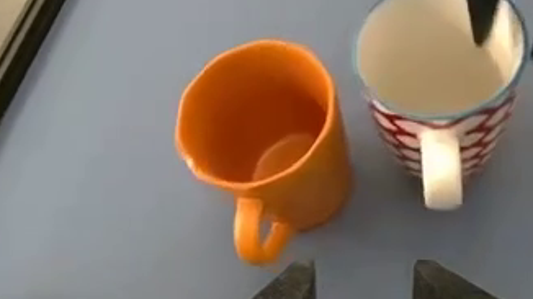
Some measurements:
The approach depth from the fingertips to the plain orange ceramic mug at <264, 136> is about 10 inches.
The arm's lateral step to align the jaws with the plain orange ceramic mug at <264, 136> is 2 inches left.
